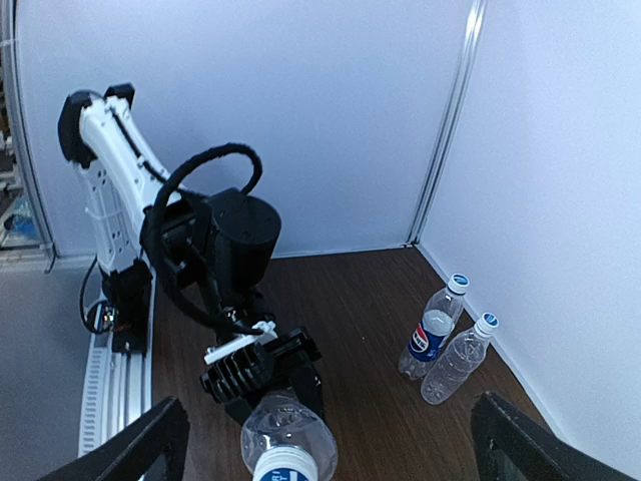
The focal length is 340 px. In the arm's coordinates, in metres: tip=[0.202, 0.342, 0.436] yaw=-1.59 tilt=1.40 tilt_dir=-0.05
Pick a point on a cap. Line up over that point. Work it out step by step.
Cap: pixel (287, 463)
Going straight down, the gripper lands at: (303, 477)
Gap right in the image ≈ -0.008 m
Gap up in the image ≈ 0.006 m
Image right, in the arm's axes = (cos(yaw), sin(yaw)) = (cos(-1.59), sin(-1.59)) = (-0.019, -1.000)
Image up, in the arm's axes = (-sin(yaw), cos(yaw)) = (1.000, -0.019)
Move = gap right · image right + gap up · image up = -0.008 · (-0.019, -1.000) + 0.006 · (1.000, -0.019) = (0.006, 0.008) m
New position = tip + move = (0.202, 0.342) + (0.006, 0.008) = (0.208, 0.350) m
Distance to move = √(0.006² + 0.008²) = 0.010 m
Lined up to begin with (within 0.02 m)? 0.010 < 0.02, so yes
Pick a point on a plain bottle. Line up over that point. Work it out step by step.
Plain bottle: pixel (287, 443)
Going straight down, the gripper lands at: (303, 477)
Gap right in the image ≈ -0.007 m
Gap up in the image ≈ 0.024 m
Image right, in the arm's axes = (cos(yaw), sin(yaw)) = (cos(-1.59), sin(-1.59)) = (-0.019, -1.000)
Image up, in the arm's axes = (-sin(yaw), cos(yaw)) = (1.000, -0.019)
Move = gap right · image right + gap up · image up = -0.007 · (-0.019, -1.000) + 0.024 · (1.000, -0.019) = (0.024, 0.007) m
New position = tip + move = (0.202, 0.342) + (0.024, 0.007) = (0.226, 0.349) m
Distance to move = √(0.024² + 0.007²) = 0.025 m
Lined up to begin with (within 0.02 m)? 0.025 ≥ 0.02, so no
